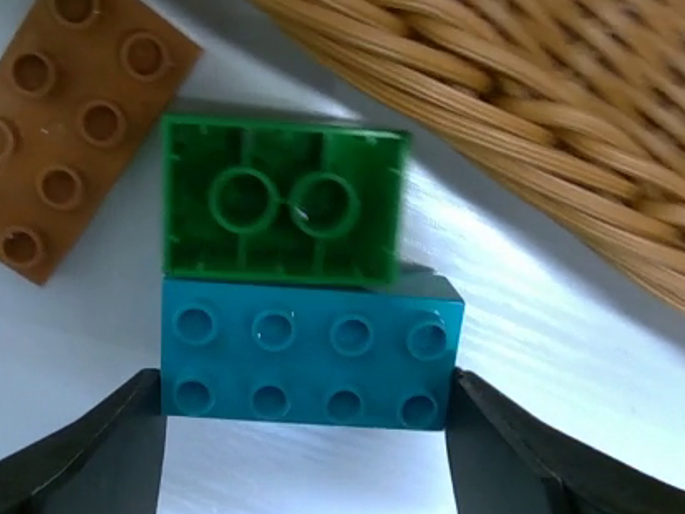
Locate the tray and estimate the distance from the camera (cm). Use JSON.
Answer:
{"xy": [606, 101], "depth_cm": 14.8}

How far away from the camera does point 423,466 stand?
17.2 cm

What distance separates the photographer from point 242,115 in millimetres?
143

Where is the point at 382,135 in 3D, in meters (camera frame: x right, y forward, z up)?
(0.008, 0.128, 0.023)

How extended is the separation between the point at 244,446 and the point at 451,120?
0.108m

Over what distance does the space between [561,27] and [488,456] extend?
0.302ft

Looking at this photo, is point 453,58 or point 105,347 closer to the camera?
point 453,58

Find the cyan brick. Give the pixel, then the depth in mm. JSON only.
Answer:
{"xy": [307, 358], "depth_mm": 136}

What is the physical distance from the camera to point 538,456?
0.093m

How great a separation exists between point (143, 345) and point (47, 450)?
6.2 cm

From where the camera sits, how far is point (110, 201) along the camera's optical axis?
0.477 ft

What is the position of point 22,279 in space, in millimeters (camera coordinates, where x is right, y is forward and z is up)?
(-74, 148, -5)

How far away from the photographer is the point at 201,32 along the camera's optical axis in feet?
0.452

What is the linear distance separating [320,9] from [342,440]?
114mm

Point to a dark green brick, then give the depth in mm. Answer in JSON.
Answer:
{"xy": [282, 201], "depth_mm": 131}

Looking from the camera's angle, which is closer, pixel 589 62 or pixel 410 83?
pixel 410 83

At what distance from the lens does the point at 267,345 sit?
0.437 feet

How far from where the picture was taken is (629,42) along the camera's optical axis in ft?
0.475

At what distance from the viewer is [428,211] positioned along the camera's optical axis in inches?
6.03

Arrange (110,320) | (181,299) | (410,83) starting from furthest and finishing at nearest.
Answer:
(110,320)
(181,299)
(410,83)
